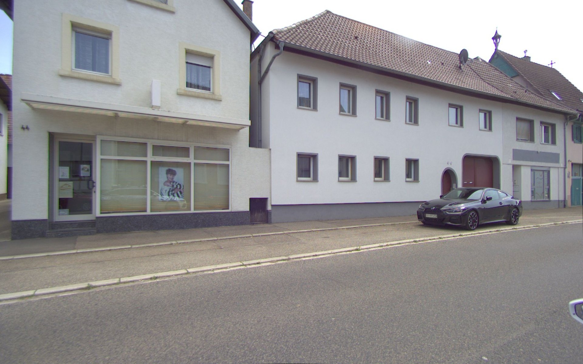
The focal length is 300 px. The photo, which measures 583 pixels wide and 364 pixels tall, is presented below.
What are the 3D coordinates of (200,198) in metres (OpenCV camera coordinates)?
(-2.99, 0.45, 9.55)

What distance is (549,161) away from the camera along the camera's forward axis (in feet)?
63.5

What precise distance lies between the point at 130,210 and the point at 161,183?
1.13 m

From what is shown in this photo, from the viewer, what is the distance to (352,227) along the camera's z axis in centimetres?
997

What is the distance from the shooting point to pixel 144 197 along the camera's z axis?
28.1 feet

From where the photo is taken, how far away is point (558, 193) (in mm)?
19871

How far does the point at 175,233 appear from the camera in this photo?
8126mm

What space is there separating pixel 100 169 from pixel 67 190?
3.39ft

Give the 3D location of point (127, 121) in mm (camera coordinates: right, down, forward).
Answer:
(-4653, -1679, 8364)

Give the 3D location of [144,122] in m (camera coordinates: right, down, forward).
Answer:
(-4.26, -1.69, 8.55)

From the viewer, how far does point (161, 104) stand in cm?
881

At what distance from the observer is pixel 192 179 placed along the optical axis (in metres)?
9.36

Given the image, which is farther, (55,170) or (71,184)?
(71,184)

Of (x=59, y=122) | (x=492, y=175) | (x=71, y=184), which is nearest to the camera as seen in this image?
(x=59, y=122)

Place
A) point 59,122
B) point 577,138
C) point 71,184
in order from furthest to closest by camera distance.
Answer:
1. point 577,138
2. point 71,184
3. point 59,122

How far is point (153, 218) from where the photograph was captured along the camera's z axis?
28.3ft

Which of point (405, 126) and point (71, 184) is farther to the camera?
point (405, 126)

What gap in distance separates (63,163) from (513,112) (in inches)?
871

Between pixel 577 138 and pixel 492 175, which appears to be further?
pixel 577 138

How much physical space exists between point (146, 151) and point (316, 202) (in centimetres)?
611

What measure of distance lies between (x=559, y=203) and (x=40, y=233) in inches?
1065

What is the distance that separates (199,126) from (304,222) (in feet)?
15.3

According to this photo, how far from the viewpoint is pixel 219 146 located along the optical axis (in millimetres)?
9813
